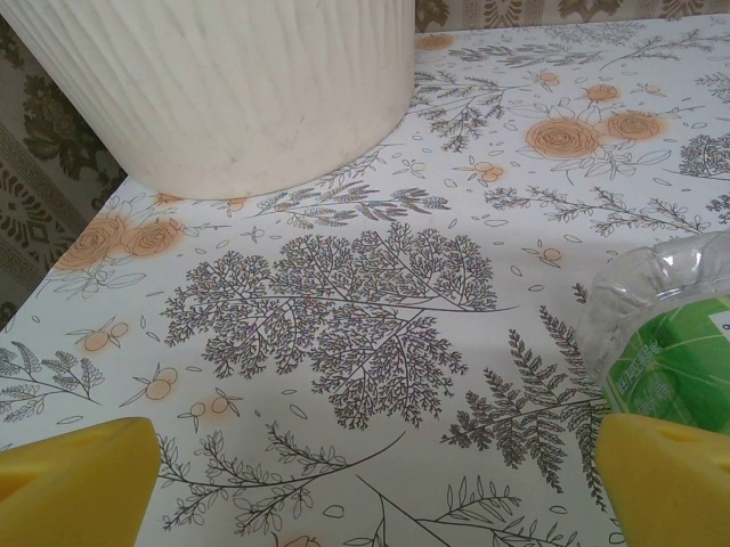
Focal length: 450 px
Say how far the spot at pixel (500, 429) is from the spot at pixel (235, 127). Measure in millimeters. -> ~185 mm
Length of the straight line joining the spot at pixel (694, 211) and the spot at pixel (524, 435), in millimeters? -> ~142 mm
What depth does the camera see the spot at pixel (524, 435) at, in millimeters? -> ~154 mm
